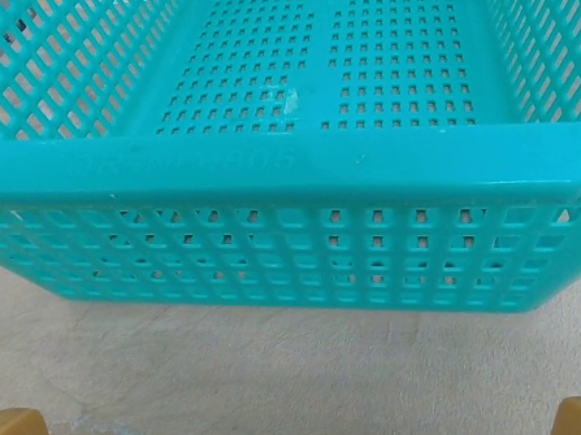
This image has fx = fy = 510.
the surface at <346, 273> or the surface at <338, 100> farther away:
surface at <338, 100>
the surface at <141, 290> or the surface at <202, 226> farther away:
surface at <141, 290>
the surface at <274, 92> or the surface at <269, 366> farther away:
surface at <274, 92>
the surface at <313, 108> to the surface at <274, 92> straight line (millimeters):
28
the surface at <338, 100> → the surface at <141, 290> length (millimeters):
148
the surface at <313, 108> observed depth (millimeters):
270
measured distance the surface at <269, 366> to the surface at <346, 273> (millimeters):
50
